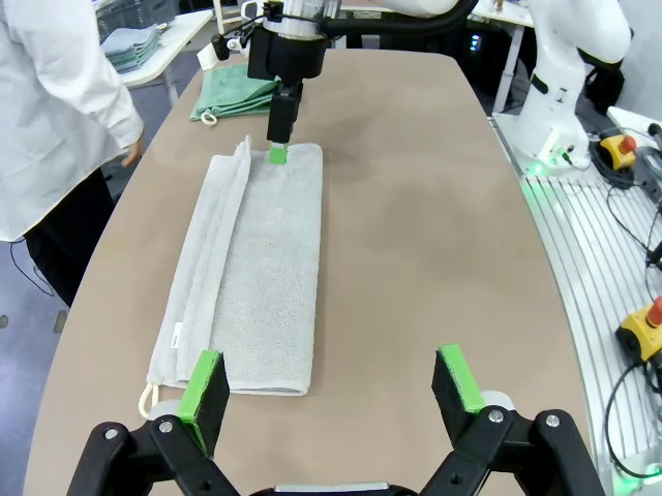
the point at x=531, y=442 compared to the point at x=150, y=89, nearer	The point at x=531, y=442
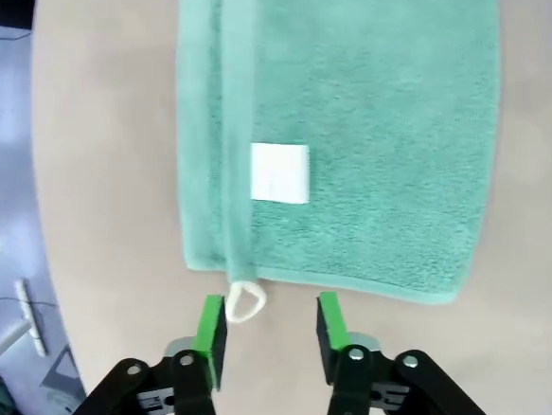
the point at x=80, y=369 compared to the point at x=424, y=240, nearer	The point at x=424, y=240
